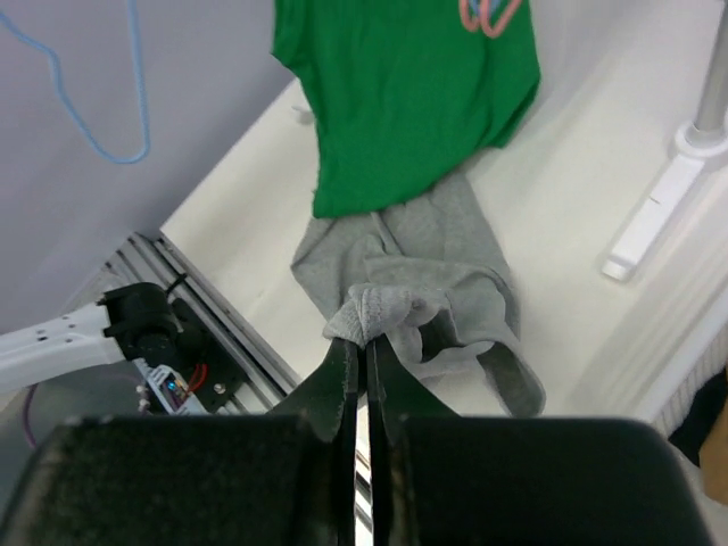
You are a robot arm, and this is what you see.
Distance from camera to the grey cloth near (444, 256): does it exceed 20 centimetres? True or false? True
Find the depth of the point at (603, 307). Approx. 45.7 centimetres
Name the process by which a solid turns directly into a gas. Sublimation
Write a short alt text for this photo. Robot gripper pinching grey fabric on a white table
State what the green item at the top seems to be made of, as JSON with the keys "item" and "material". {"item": "green garment", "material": "fabric"}
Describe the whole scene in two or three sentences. A dark two-fingered gripper is holding a bunched part of a grey cloth over a white surface. A green garment lies just beyond it, and a light blue hanger-like loop shows at the upper left. Metal rails and a white and black mechanical arm are on the left, with a white stand on the right.
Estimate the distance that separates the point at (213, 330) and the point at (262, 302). Approx. 8.6 centimetres
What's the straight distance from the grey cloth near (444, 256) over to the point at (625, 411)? Approx. 24.9 centimetres
